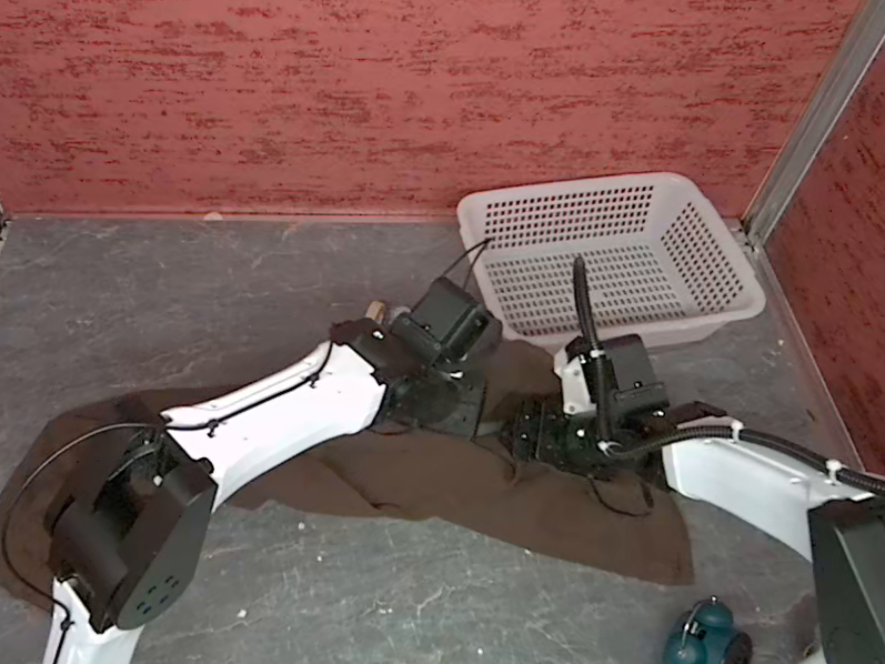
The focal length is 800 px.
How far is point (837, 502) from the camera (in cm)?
49.2
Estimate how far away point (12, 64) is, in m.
1.062
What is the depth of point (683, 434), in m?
0.656
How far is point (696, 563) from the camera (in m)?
0.900
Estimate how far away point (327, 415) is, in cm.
60.9
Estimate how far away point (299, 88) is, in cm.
108.3
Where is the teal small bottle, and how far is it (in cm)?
(692, 660), 75.9 cm
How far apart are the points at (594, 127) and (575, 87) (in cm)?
8.4
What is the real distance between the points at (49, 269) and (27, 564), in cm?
46.0
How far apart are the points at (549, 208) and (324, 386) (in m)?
0.661
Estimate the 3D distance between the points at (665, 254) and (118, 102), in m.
0.813
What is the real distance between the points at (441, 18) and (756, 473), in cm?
65.8
